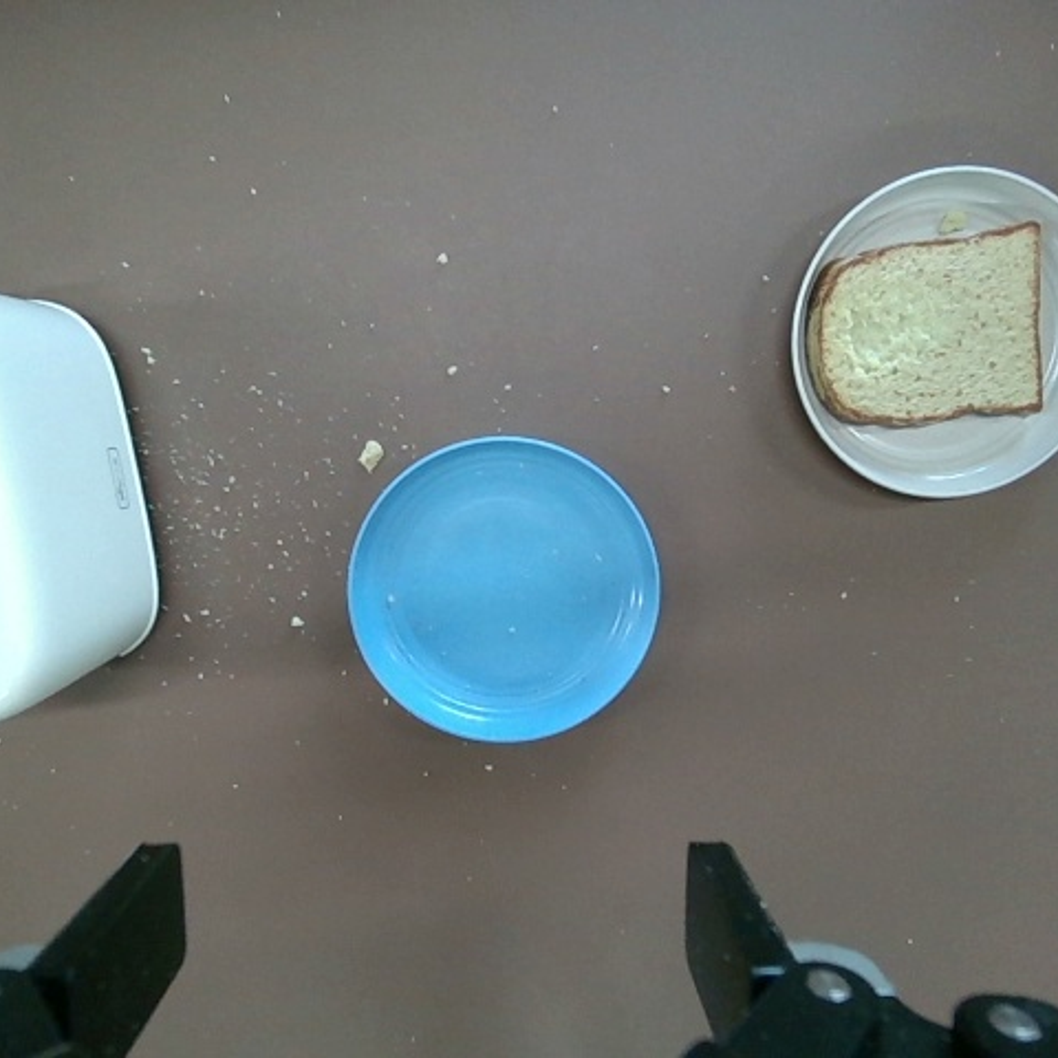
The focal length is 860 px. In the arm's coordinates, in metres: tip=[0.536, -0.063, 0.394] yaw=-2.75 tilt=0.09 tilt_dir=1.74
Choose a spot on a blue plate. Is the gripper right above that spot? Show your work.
Blue plate: pixel (501, 571)
Where the gripper would land: (488, 528)
Offset right in the picture ≈ 0.008 m
Offset up in the picture ≈ -0.028 m
Picture right, in the arm's axes = (cos(yaw), sin(yaw)) = (cos(-2.75), sin(-2.75)) = (-0.924, -0.382)
Picture up, in the arm's axes = (-sin(yaw), cos(yaw)) = (0.382, -0.924)
Move = offset right × picture right + offset up × picture up = 0.008 × (-0.924, -0.382) + (-0.028) × (0.382, -0.924) = (-0.018, 0.023) m
Target = tip + move = (0.536, -0.063) + (-0.018, 0.023) = (0.518, -0.040) m
Length of the move = √((-0.018)² + 0.023²) = 0.029 m
Lined up (within 0.02 m)? 0.029 ≥ 0.02, so no
